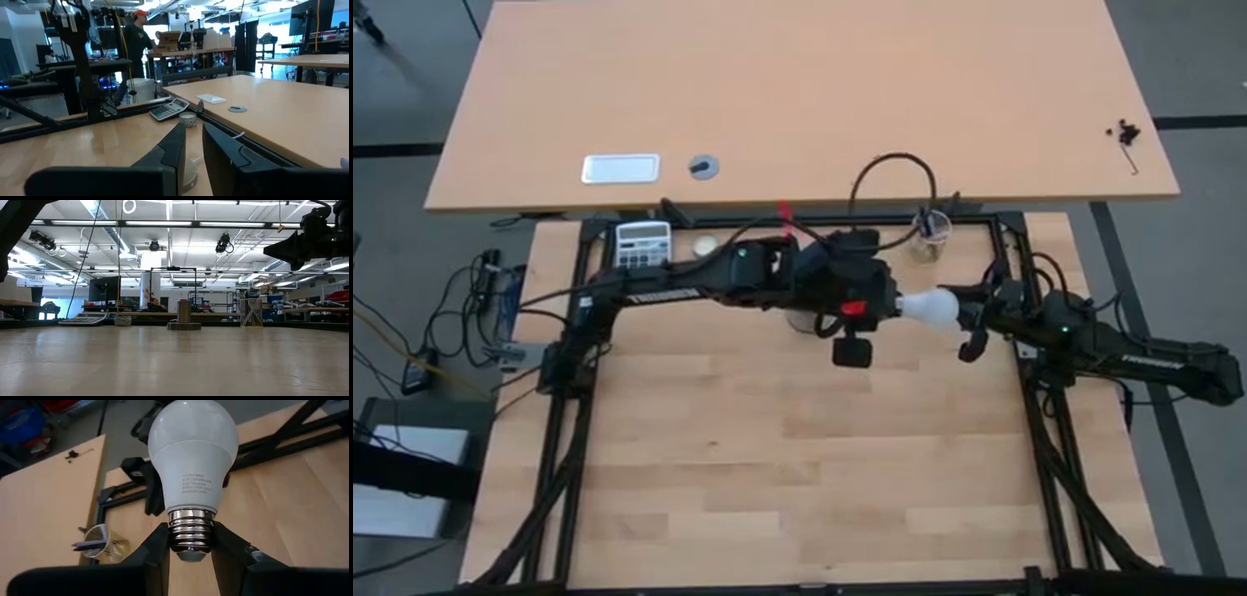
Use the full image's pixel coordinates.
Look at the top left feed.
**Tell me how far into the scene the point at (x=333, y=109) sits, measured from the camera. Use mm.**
approximately 634 mm

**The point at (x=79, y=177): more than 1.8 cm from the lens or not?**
yep

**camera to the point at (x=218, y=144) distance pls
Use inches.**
approximately 3.0 in

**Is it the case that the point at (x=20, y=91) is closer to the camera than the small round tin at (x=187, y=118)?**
nope

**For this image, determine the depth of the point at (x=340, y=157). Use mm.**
approximately 383 mm

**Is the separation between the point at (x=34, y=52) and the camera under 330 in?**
yep

